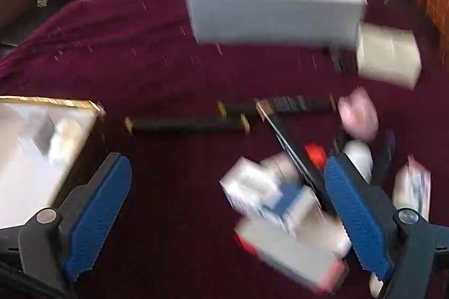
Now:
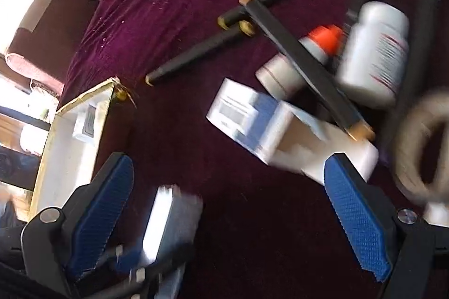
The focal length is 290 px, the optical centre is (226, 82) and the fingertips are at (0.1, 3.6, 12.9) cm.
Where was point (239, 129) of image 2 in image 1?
[265, 202]
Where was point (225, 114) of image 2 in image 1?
[246, 185]
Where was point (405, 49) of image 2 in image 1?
[369, 177]
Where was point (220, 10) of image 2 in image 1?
[217, 98]
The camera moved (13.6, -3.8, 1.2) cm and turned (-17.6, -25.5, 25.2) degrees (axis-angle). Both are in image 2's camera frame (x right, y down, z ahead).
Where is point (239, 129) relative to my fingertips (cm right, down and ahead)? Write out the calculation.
Match in image 1: (265, 202)
Lens distortion: small
With the camera's turn undone = (265, 202) rotated by (17.6, 25.5, -25.2) degrees = (441, 60)
Parallax in x = 441 - 239 = 202 px
Pixels from centre = 441 - 226 = 215 px
Depth = (focal length * move right - pixels from centre * move ahead) / parallax = (290 * 13.6 - 215 * 1.2) / 202 = (3944 - 258) / 202 = 3686 / 202 = 18.2 cm
Right of the camera = (x - centre x) * depth / focal length = (239 - 226) * 18.2 / 290 = 0.8 cm
Down from the camera = (y - centre y) * depth / focal length = (129 - 82) * 18.2 / 290 = 2.9 cm
From the fingertips = (right, down, depth) - fingertips = (0.8, 2.9, 18.2) - (0.1, 3.6, 12.9) = (0.7, -0.7, 5.3) cm
Between the fingers? no
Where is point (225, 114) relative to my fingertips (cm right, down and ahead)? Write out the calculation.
Match in image 1: (246, 185)
Lens distortion: small
With the camera's turn undone = (246, 185) rotated by (17.6, 25.5, -25.2) degrees = (410, 51)
Parallax in x = 410 - 225 = 185 px
Pixels from centre = 410 - 226 = 184 px
Depth = (focal length * move right - pixels from centre * move ahead) / parallax = (290 * 13.6 - 184 * 1.2) / 185 = (3944 - 220.8) / 185 = 3723.2 / 185 = 20.1 cm
Right of the camera = (x - centre x) * depth / focal length = (225 - 226) * 20.1 / 290 = -0.1 cm
Down from the camera = (y - centre y) * depth / focal length = (114 - 82) * 20.1 / 290 = 2.2 cm
From the fingertips = (right, down, depth) - fingertips = (-0.1, 2.2, 20.1) - (0.1, 3.6, 12.9) = (-0.2, -1.4, 7.2) cm
Between the fingers? no
